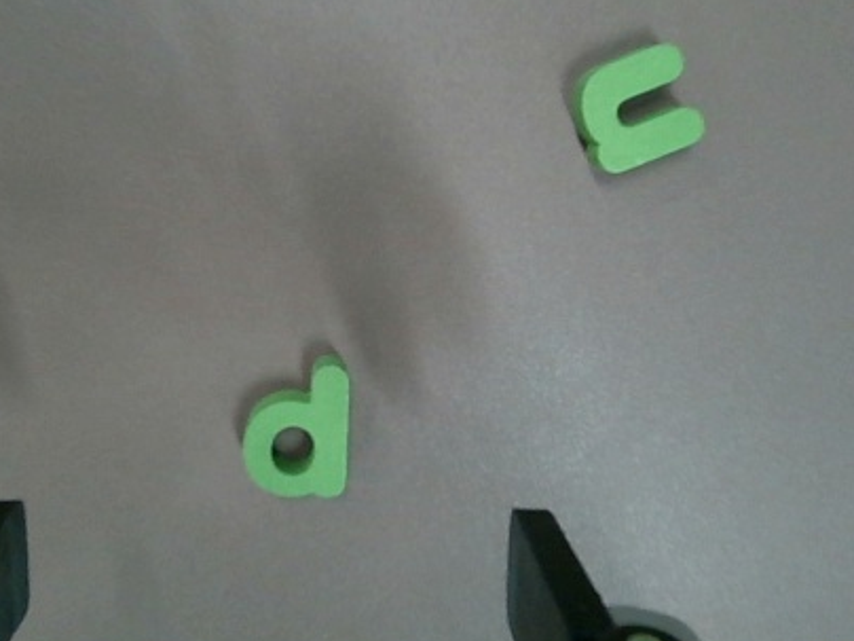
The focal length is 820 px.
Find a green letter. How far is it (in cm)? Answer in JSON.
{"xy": [318, 413], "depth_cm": 19.5}
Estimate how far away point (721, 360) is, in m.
0.198
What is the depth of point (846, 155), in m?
0.190
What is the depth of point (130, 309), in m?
0.195
